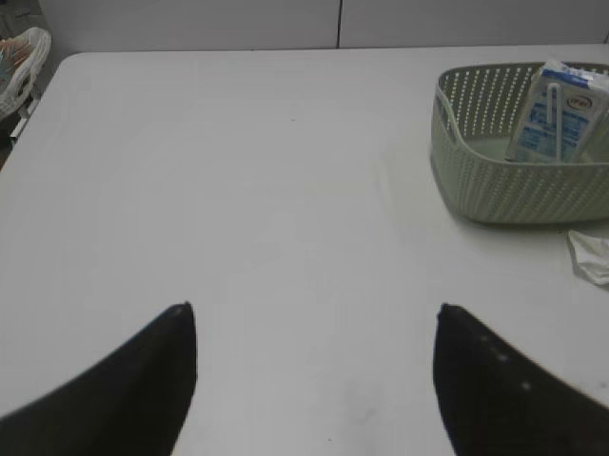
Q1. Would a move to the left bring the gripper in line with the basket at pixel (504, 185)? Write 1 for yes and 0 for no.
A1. 0

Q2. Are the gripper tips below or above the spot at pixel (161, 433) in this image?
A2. above

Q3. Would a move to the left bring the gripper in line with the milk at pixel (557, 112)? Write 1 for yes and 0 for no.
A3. 0

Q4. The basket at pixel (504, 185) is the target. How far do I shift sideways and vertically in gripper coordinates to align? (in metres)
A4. 0.175 meters right, 0.051 meters down

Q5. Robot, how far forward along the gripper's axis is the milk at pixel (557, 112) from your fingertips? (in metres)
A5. 0.354 meters

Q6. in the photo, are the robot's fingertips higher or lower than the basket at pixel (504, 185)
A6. lower

